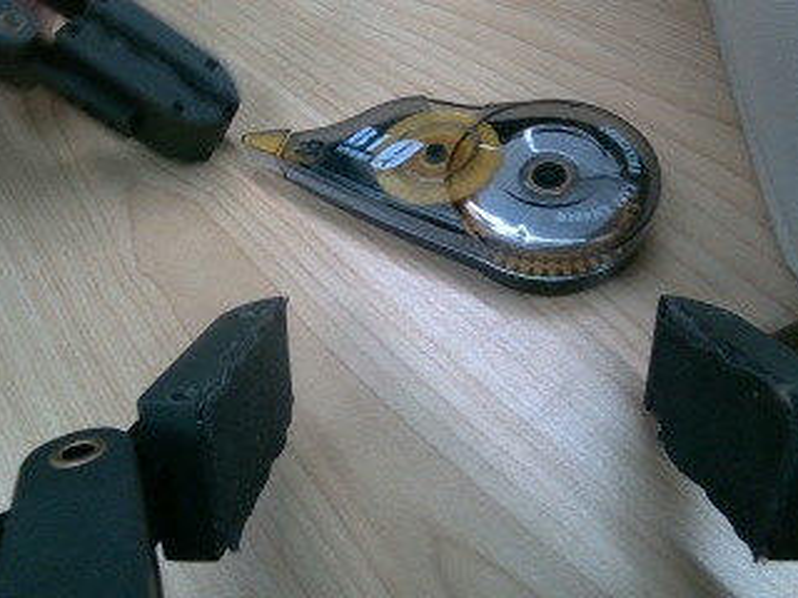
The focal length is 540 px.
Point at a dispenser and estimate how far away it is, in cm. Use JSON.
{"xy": [485, 188], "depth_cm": 12.2}
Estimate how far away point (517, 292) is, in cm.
12.3
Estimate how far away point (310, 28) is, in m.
0.184
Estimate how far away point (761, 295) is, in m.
0.116
